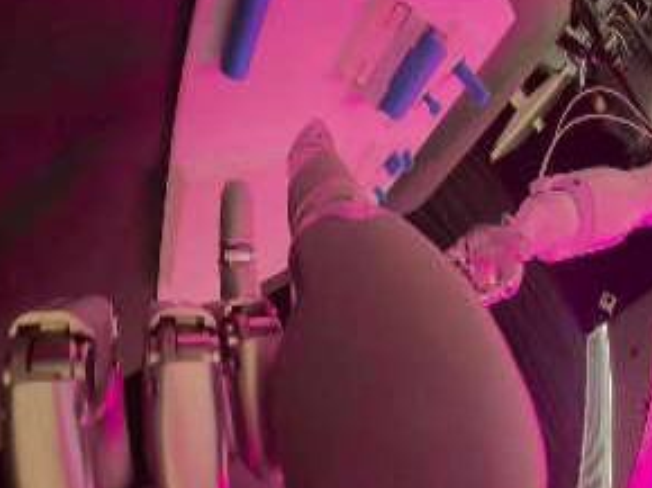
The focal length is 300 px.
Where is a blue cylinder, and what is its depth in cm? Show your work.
Location: (426, 57)
Edges: (387, 112), (438, 35)
Apparent size = sqrt((438 - 387)**2 + (112 - 35)**2) = 92 px
Real size ~ 6.0 cm
Distance from the camera = focal length * real size / apparent size = 300 * 6.0 / 92 = 19.6 cm
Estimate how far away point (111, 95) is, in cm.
10.8
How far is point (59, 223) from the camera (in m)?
0.132
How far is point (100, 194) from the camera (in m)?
0.140
